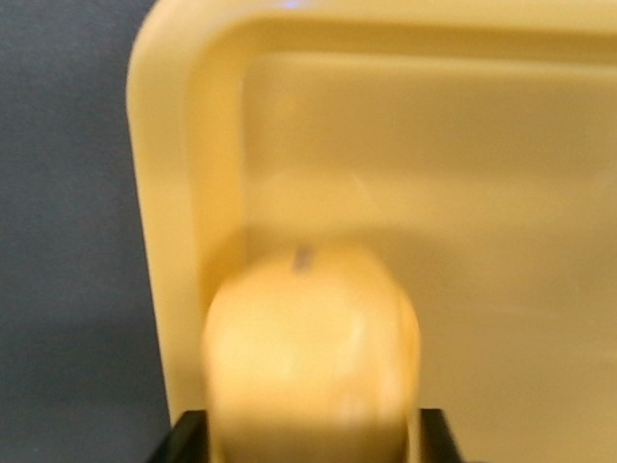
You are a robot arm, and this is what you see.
Q1. In the actual world, the tray floor at (519, 199) is how far from the pale yellow potato at (312, 361), in centimetres? Return JSON.
A1. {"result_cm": 9.4}

Q2. Estimate the camera's range to the pale yellow potato at (312, 361). (in centimetres) Return JSON.
A2. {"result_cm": 12.4}

Q3. quick q: the spot at pixel (355, 298) under 30 cm from the cam? Return JSON.
A3. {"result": true}

Q4. What distance is the tray floor at (519, 199) from the camera at, in centimetres? Return JSON.
A4. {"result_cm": 17.1}

Q5. Is it the case that the spot at pixel (504, 393) is closer to the camera than the spot at pixel (324, 369)? Return JSON.
A5. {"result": false}

Q6. Next, the distance between the spot at pixel (22, 269) and the spot at pixel (504, 393). (in centimetres) Return JSON.
A6. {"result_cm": 18.6}

Q7. How far does the camera sit from the spot at pixel (232, 50), in centimetres? Return JSON.
A7. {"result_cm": 14.3}

Q8. Compute the depth of the spot at pixel (369, 174) in camera coordinates. (in centimetres) Return JSON.
A8. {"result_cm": 16.8}

